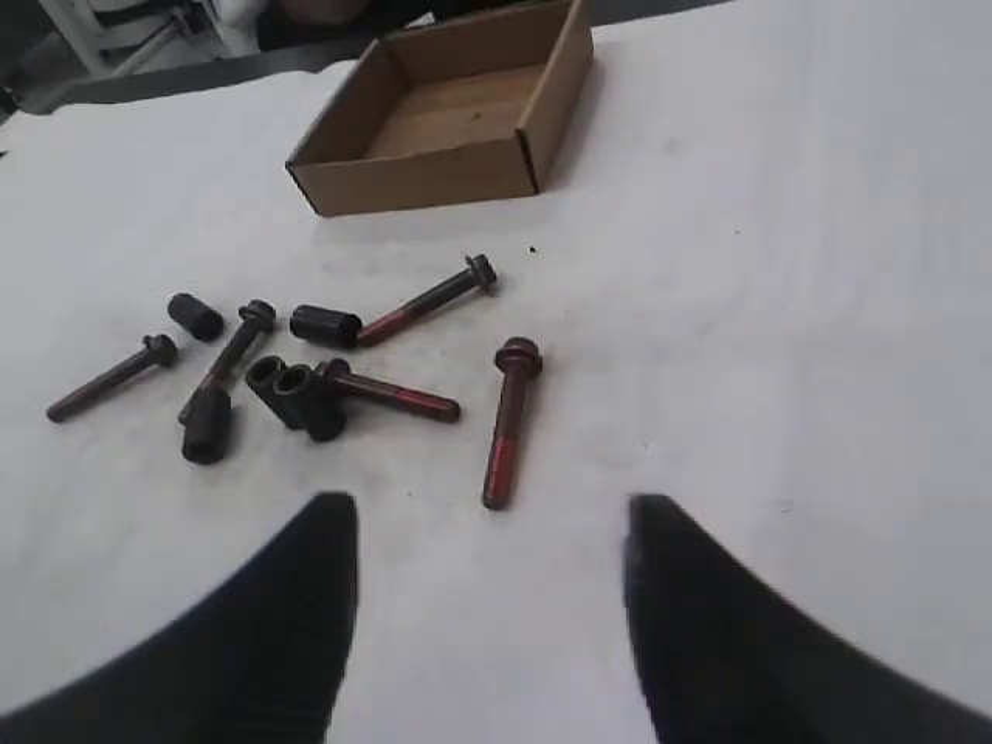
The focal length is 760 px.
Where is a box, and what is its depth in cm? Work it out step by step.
Pixel: (453, 112)
Endpoints: (313, 123), (578, 93)
Span in the image = sqrt((578 - 313)^2 + (123 - 93)^2) = 267 px
Actual span: about 16.3 cm
Depth = focal length * actual span / span in the image = 760 * 16.3 / 267 = 46.4 cm
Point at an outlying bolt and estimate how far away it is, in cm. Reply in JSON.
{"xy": [521, 363], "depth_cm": 31.3}
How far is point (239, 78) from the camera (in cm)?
66.7
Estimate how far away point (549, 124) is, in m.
0.415
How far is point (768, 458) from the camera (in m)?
0.258
